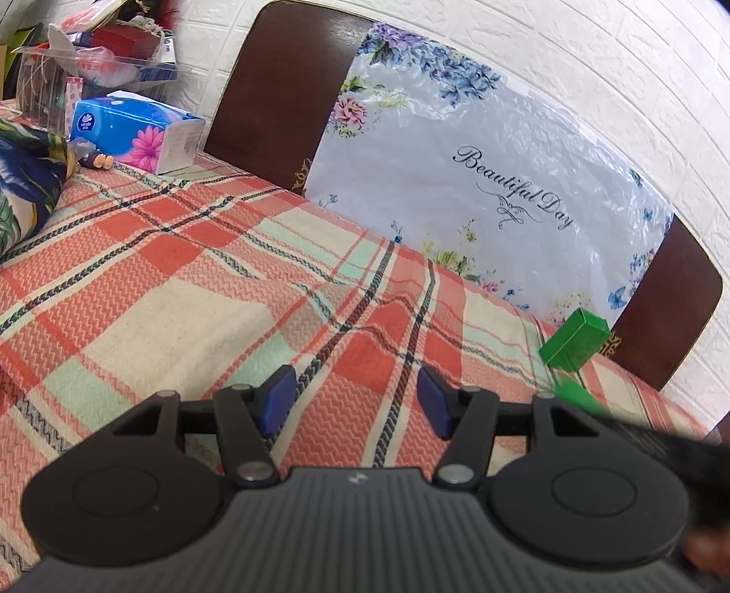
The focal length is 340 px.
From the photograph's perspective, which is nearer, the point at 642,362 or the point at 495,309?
the point at 495,309

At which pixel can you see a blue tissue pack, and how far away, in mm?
(137, 132), 245 mm

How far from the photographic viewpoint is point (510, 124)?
1.053 ft

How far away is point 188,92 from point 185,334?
0.432 metres

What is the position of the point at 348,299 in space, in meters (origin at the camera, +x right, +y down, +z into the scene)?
(-0.004, 0.003, 0.229)

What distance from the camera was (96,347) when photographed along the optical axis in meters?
0.117

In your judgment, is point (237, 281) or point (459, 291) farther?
point (459, 291)

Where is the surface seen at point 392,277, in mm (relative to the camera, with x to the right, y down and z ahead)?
(32, -15, 285)

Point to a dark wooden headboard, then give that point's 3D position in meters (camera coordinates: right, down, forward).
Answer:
[283, 91], at (-0.087, -0.251, 0.362)

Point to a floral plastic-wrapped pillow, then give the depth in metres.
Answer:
(479,151), 0.341 metres

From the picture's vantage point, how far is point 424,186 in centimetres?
37.3

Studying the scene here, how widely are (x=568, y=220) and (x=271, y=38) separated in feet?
1.430

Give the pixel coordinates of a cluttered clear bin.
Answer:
(69, 59)

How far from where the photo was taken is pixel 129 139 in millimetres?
247

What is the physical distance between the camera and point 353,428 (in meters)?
0.148

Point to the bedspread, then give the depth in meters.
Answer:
(183, 283), 0.173 meters

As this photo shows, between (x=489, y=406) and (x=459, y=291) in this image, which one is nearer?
(x=489, y=406)

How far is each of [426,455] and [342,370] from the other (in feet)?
0.203

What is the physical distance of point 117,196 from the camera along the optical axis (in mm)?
215

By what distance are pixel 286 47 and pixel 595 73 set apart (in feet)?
1.296

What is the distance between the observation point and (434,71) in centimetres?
31.6

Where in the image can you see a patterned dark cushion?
(23, 183)

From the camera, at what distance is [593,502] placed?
0.140ft
